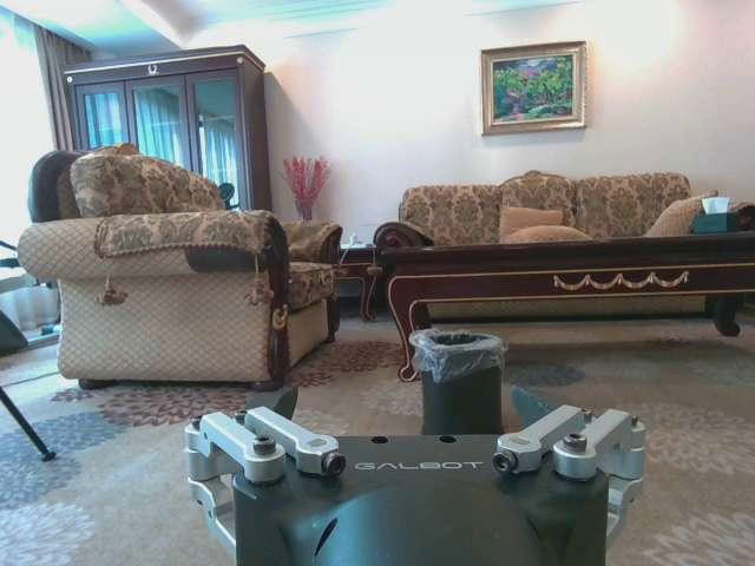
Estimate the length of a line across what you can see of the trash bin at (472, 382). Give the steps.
Actual size ≈ 20.8 cm
Opposite edges: (422, 382), (500, 382)
Size in the image = 500 − 422 = 78 px
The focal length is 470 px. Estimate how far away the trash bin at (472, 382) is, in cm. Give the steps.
Distance = focal length × actual size / size in the image = 470 × 20.8 / 78 = 125.3 cm
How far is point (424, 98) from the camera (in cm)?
378.6
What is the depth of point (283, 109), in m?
3.967
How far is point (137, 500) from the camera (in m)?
1.014
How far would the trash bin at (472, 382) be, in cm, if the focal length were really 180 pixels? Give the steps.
Distance = focal length × actual size / size in the image = 180 × 20.8 / 78 = 48.0 cm
